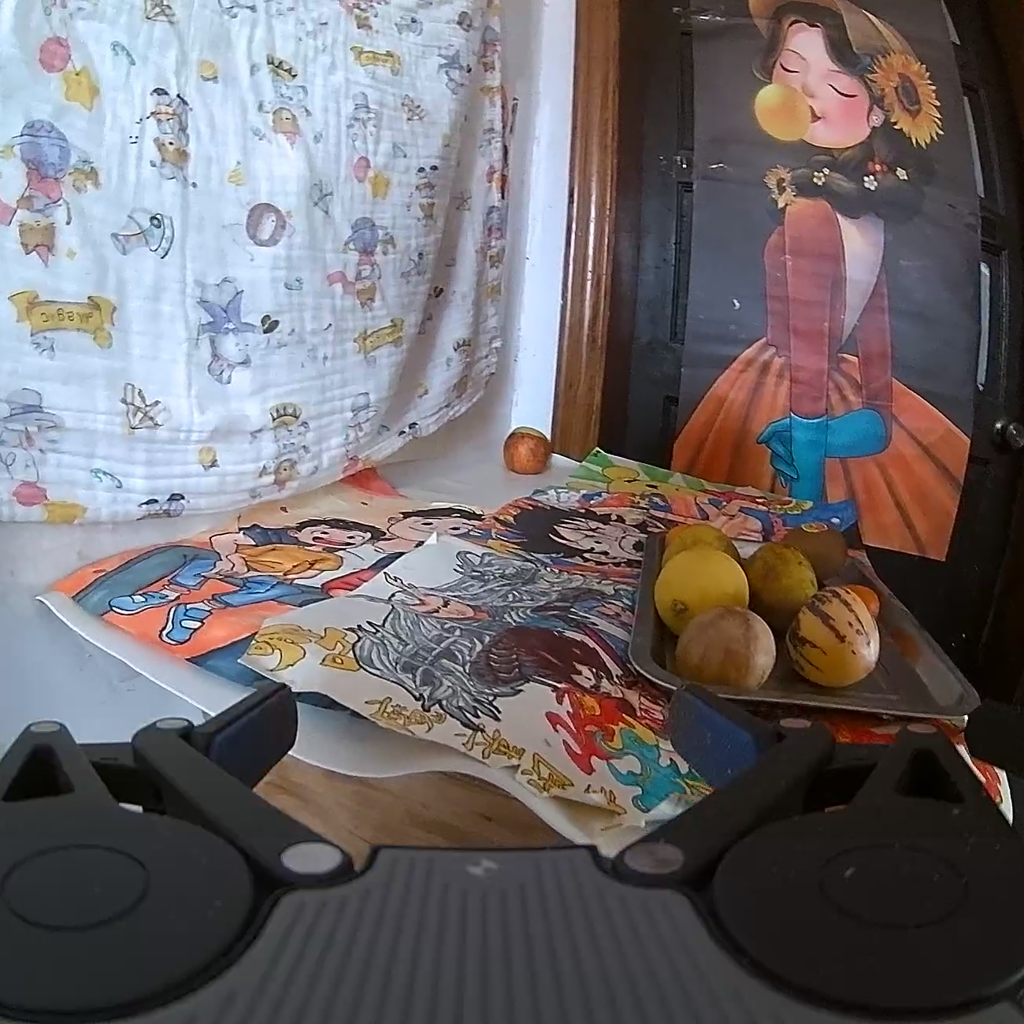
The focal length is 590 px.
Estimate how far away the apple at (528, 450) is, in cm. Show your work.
Physical span ≈ 6.6 cm
Endpoints: (502, 450), (550, 450)
Span in the image = 550 − 502 = 48 px
Depth = focal length × physical span / span in the image = 590 × 6.6 / 48 = 81.1 cm
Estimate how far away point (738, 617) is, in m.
0.255
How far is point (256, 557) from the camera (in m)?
0.383
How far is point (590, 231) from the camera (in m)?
0.782
